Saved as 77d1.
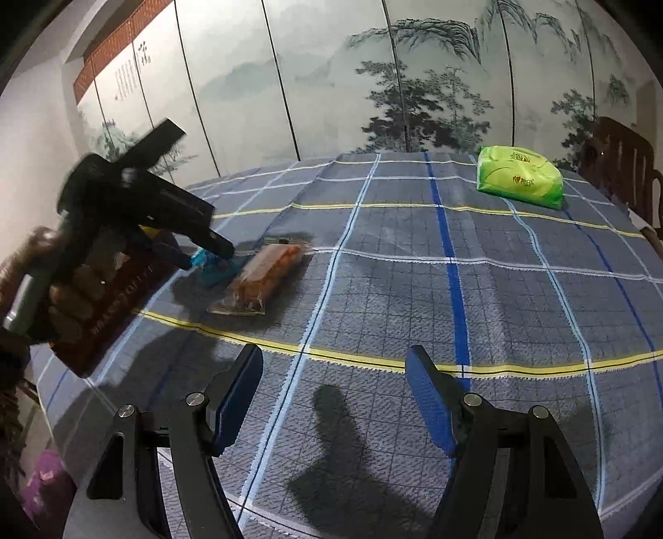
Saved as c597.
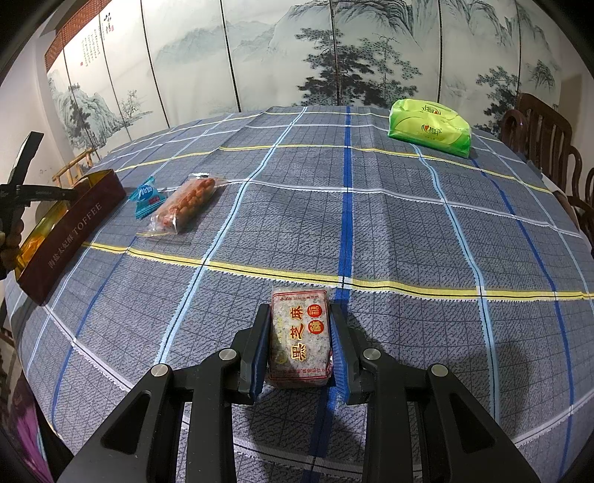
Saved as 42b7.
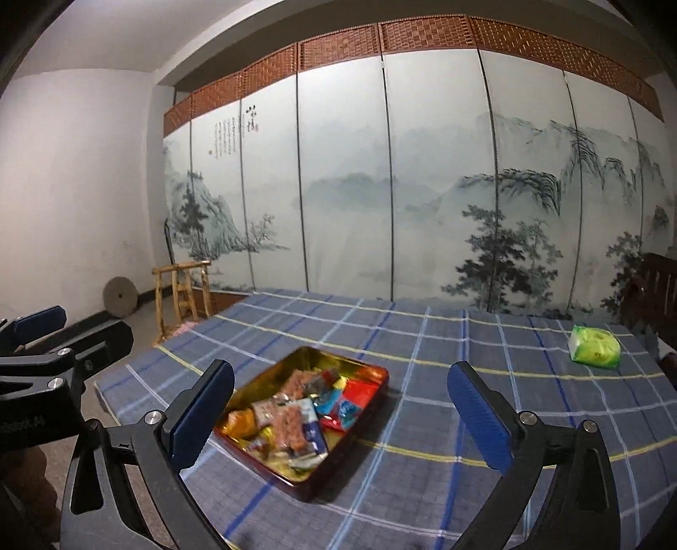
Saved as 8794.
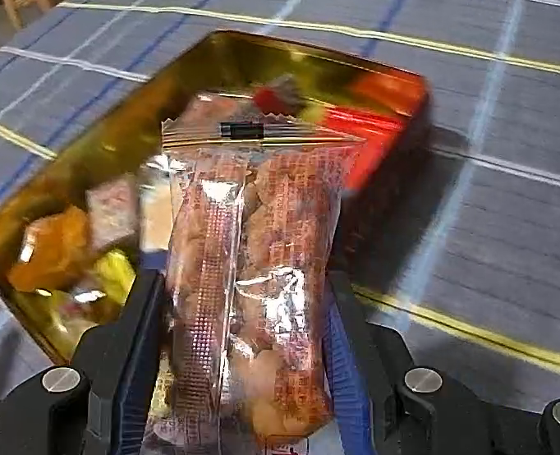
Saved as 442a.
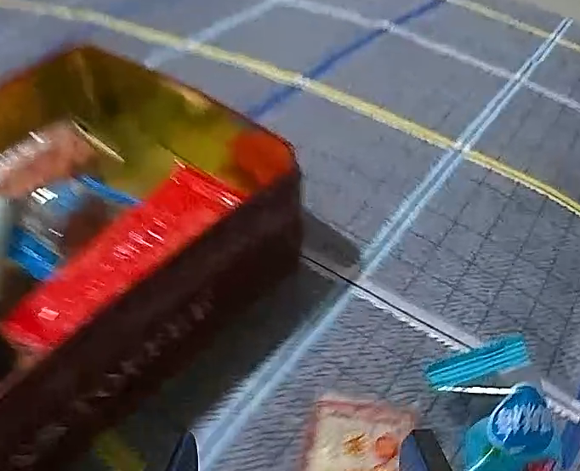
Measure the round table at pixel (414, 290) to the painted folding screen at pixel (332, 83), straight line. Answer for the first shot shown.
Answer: 1009 millimeters.
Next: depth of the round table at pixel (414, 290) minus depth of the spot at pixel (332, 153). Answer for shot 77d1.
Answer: -833 millimeters.
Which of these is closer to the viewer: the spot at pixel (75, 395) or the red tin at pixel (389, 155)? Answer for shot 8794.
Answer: The spot at pixel (75, 395).
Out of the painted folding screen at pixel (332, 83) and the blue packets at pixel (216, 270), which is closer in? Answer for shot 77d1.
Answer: The blue packets.
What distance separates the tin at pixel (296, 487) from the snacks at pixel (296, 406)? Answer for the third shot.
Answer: 131 millimeters.
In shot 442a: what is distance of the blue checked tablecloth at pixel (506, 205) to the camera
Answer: 236 millimeters.
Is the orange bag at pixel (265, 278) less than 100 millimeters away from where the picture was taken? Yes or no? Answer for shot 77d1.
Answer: No.
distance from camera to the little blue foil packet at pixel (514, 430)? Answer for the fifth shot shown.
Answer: 135 millimeters.
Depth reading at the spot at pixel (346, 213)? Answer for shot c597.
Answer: 188 millimeters.
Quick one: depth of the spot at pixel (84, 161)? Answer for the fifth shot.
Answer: 242 millimeters.
